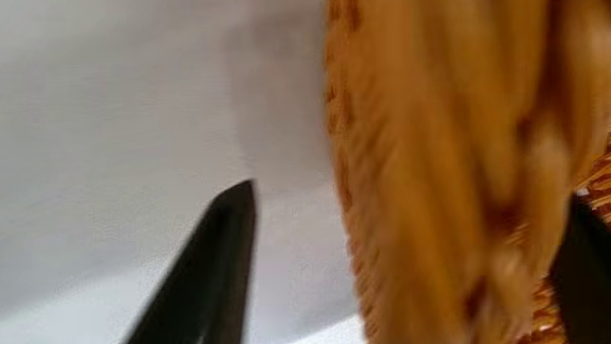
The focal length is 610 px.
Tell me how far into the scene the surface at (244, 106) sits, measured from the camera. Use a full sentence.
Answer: The surface at (244, 106) sits 14.4 cm from the camera.
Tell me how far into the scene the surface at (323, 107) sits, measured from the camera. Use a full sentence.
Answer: The surface at (323, 107) sits 15.4 cm from the camera.
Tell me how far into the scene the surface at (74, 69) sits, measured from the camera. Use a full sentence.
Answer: The surface at (74, 69) sits 12.2 cm from the camera.
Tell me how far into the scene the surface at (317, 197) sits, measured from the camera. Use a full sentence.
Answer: The surface at (317, 197) sits 17.4 cm from the camera.
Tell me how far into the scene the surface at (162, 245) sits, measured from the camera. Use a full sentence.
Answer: The surface at (162, 245) sits 16.0 cm from the camera.
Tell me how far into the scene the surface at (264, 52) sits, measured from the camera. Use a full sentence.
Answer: The surface at (264, 52) sits 13.7 cm from the camera.
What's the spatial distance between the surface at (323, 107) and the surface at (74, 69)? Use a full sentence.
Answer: The Euclidean distance from the surface at (323, 107) to the surface at (74, 69) measures 5.8 cm.
